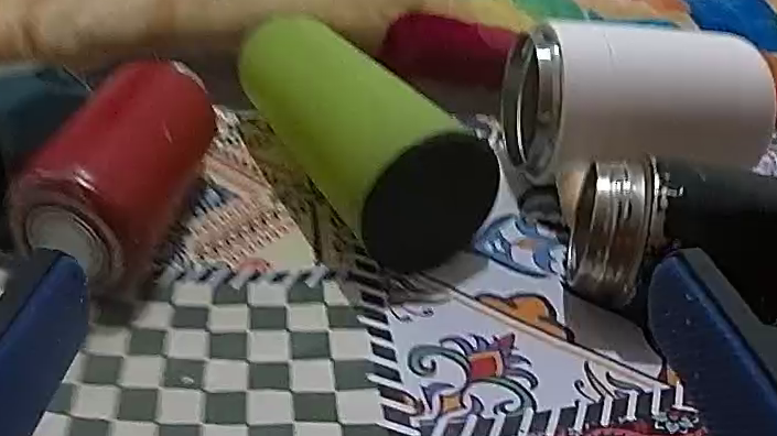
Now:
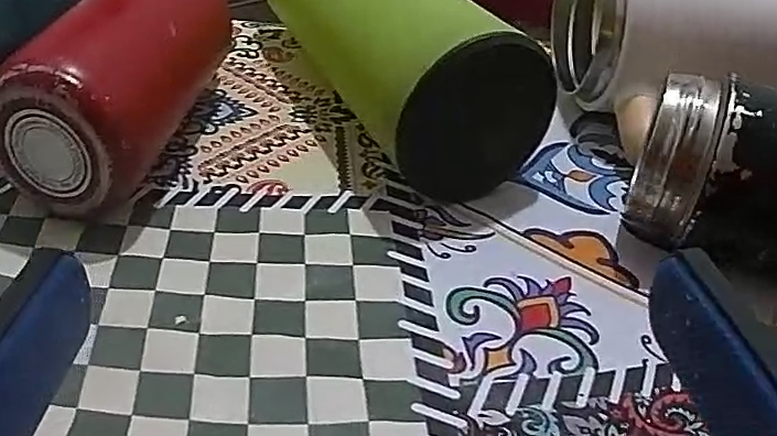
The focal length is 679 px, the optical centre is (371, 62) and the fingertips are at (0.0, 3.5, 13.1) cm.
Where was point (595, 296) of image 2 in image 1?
[536, 349]
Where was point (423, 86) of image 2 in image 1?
[383, 178]
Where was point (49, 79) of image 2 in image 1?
[65, 183]
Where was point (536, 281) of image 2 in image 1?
[484, 338]
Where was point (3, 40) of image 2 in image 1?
[20, 144]
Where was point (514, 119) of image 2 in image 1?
[463, 202]
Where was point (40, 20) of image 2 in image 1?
[50, 125]
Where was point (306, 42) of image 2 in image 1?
[281, 131]
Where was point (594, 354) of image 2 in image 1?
[533, 397]
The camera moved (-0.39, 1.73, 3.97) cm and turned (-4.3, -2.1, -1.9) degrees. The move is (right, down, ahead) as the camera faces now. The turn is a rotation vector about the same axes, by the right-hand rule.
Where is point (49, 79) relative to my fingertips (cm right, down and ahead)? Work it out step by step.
Match in image 1: (65, 183)
Lens distortion: significant, but it mostly cancels in the depth
Corrected for the turn = (65, 183) rotated by (4.3, 2.1, 1.9) degrees = (94, 120)
Disparity in x = 94 − 49 = 45 px
Pixels from centre = 94 − 371 = -277 px
Depth = (focal length × move right − pixels from centre × move ahead) / disparity = (679 × (-0.39) − (-277) × 3.97) / 45 = (-264.81 − (-1099.69)) / 45 = 834.88 / 45 = 18.6 cm
Right of the camera ≈ -9.6 cm
Down from the camera ≈ 0.5 cm
From the fingertips = (right, down, depth) − fingertips = (-9.6, 0.5, 18.6) − (0.0, 3.5, 13.1) = (-9.6, -3.0, 5.5) cm
Would the fingertips close on that exact spot? no
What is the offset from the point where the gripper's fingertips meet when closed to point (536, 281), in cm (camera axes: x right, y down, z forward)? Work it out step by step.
Match in image 1: (484, 338)
Lens distortion: significant, but it mostly cancels in the depth
Corrected for the turn = (484, 338) rotated by (4.3, 2.1, 1.9) degrees = (498, 286)
Disparity in x = 498 − 536 = -38 px
Pixels from centre = 498 − 371 = 127 px
Depth = (focal length × move right − pixels from centre × move ahead) / disparity = (679 × (-0.39) − 127 × 3.97) / (-38) = (-264.81 − 504.19) / (-38) = -769 / (-38) = 20.2 cm
Right of the camera ≈ 5.2 cm
Down from the camera ≈ 6.9 cm
From the fingertips = (right, down, depth) − fingertips = (5.2, 6.9, 20.2) − (0.0, 3.5, 13.1) = (5.2, 3.4, 7.1) cm
Would the fingertips close on that exact spot? no
